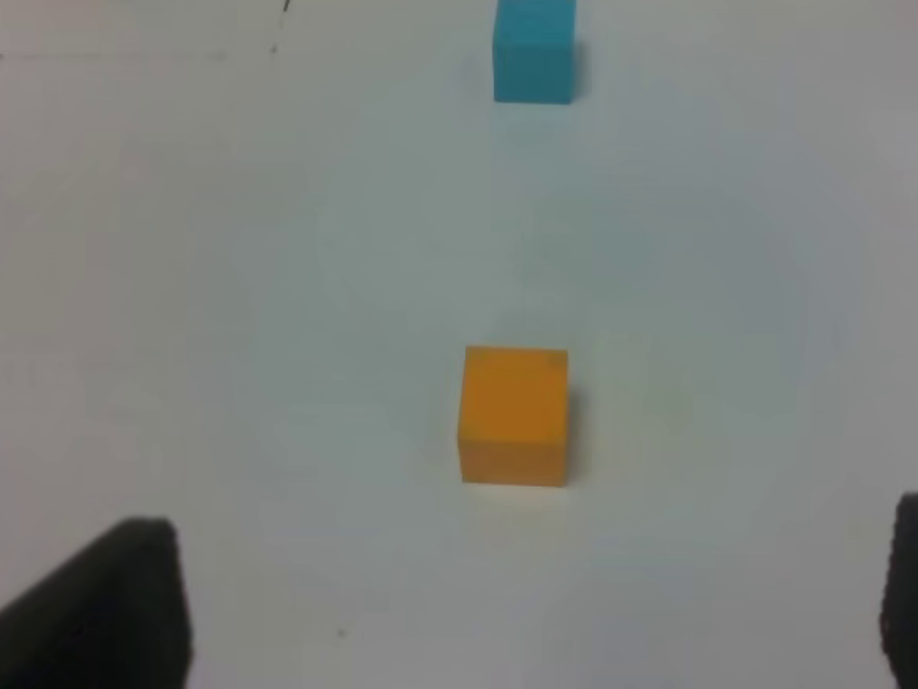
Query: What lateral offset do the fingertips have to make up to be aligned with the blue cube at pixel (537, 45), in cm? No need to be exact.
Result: 3 centimeters to the right
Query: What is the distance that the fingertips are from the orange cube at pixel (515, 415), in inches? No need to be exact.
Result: 9 inches
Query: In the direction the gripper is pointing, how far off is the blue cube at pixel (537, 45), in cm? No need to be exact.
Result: 39 centimeters
